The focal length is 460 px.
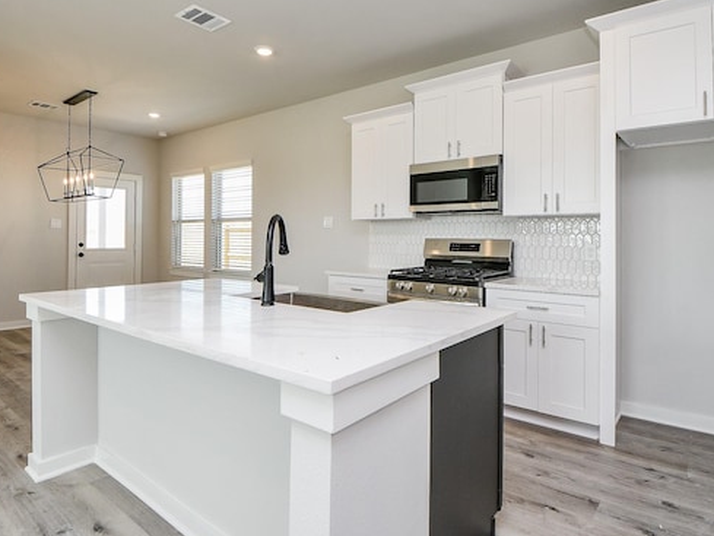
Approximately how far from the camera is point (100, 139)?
617cm

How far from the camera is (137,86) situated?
437 centimetres

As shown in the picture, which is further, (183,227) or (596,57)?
(183,227)

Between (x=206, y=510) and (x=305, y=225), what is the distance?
3443mm

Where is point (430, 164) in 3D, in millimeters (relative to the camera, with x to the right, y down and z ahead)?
(555, -797, 3490)

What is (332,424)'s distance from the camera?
0.91 m

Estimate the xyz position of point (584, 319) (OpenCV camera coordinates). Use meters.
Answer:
(1.33, 0.30, 2.71)

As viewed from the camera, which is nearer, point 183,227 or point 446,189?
point 446,189

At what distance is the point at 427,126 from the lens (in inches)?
139

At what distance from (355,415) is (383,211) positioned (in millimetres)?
3050

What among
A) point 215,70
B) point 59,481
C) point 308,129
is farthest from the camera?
point 308,129

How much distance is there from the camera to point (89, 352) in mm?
2331

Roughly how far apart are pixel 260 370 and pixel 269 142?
4.65 m

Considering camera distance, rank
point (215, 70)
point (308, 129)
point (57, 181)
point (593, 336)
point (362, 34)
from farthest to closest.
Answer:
point (57, 181) → point (308, 129) → point (215, 70) → point (362, 34) → point (593, 336)

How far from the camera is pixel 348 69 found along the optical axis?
3.89 meters

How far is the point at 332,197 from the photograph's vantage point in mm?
4670

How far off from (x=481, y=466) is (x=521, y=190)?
205 centimetres

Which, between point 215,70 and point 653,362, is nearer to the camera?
point 653,362

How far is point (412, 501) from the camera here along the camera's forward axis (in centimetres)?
123

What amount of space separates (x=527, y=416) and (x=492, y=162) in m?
1.71

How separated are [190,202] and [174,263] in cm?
94

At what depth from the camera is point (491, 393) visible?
1.70 m

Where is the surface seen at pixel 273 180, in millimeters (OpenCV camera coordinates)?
(-962, -1013, 5236)
